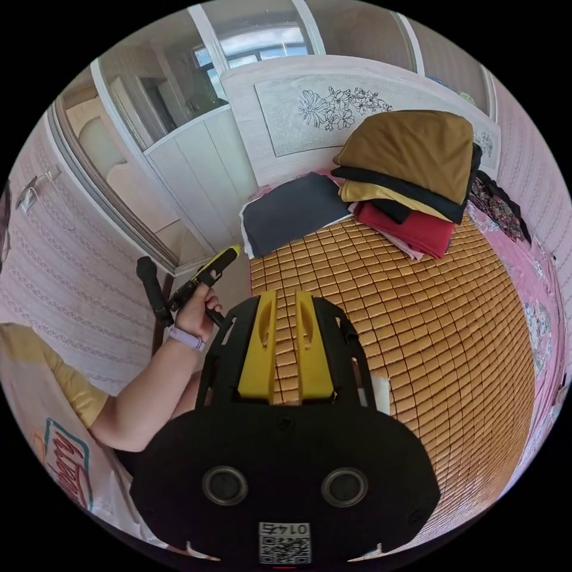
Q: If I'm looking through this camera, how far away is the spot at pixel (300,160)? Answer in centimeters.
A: 63.7 cm
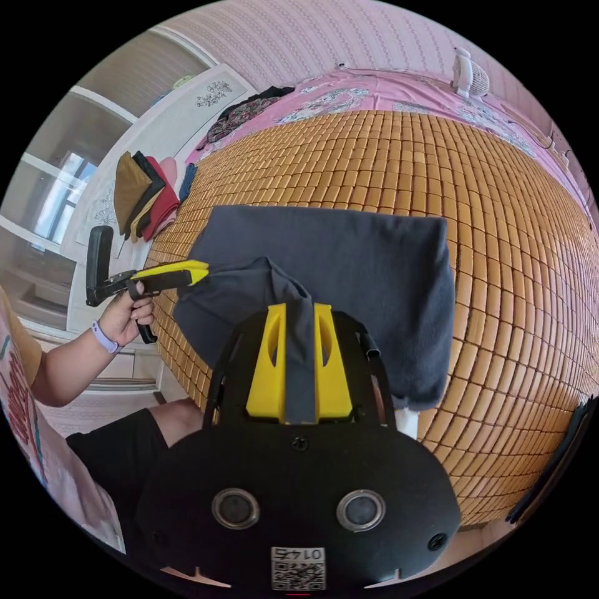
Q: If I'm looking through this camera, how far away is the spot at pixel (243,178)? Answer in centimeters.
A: 42.3 cm
